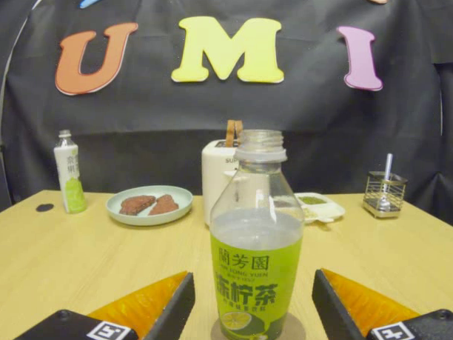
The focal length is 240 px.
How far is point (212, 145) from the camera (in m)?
0.443
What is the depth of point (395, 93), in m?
0.677
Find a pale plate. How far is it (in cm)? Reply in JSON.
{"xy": [157, 190], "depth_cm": 55.7}
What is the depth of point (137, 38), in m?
0.531
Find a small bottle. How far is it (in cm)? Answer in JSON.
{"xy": [255, 211], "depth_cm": 13.2}
